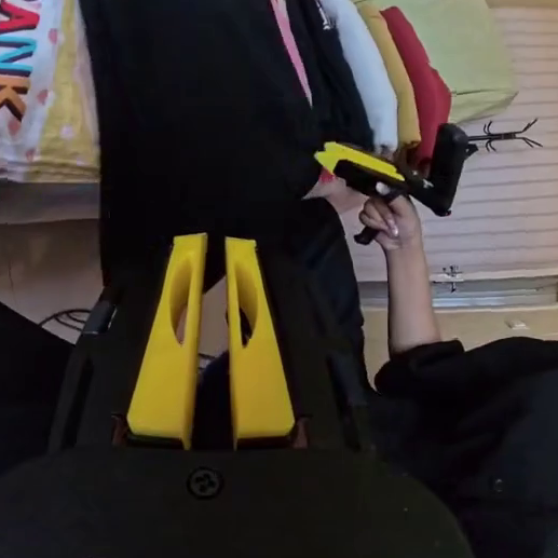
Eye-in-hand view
the spot at pixel x=389, y=96 z-depth (millimetres)	476
range to the spot at pixel x=418, y=2 (millimetres)	1540
sensor-to-spot at pixel x=261, y=421 distance (millimetres)	67
the spot at pixel x=27, y=83 depth (from camera) (millimetres)	96
the spot at pixel x=394, y=173 depth value (millimetres)	347
